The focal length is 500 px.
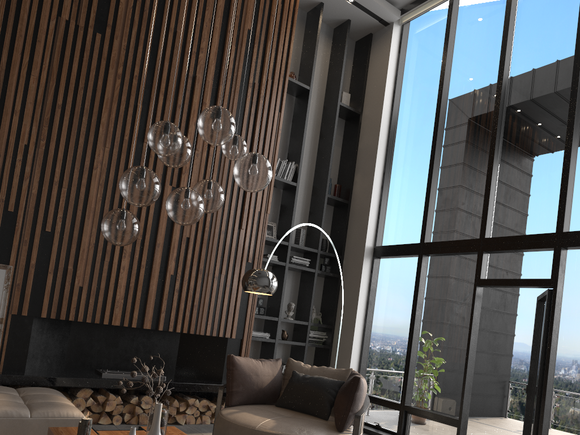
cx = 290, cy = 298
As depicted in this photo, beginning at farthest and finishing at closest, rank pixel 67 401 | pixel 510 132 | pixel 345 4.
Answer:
pixel 345 4
pixel 510 132
pixel 67 401

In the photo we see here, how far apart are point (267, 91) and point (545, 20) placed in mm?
3224

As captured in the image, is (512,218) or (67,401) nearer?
(67,401)

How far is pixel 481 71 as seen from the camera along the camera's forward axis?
6062 mm

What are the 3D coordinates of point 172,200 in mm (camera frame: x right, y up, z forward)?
(-712, 594, 3003)

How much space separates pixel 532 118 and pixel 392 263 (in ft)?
7.84

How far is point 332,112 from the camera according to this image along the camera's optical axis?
23.5 ft

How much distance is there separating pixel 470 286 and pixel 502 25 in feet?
10.4

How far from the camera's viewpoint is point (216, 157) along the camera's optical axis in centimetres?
583

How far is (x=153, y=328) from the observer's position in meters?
5.49

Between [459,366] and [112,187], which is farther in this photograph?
[459,366]

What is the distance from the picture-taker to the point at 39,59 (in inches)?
187

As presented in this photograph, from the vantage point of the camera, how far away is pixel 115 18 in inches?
203

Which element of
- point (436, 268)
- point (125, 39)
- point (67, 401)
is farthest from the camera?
point (436, 268)

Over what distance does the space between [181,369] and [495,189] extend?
428cm

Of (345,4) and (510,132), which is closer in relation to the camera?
(510,132)

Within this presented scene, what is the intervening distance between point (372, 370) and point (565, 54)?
428 cm

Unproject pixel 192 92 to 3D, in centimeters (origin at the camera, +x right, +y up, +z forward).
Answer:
(-111, 235, 566)

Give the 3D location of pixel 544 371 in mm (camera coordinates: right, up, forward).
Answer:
(2525, -725, 4916)

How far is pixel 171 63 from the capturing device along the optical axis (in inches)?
217

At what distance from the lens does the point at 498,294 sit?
979cm

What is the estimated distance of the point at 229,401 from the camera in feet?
15.7

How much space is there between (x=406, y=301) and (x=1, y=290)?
4620 mm
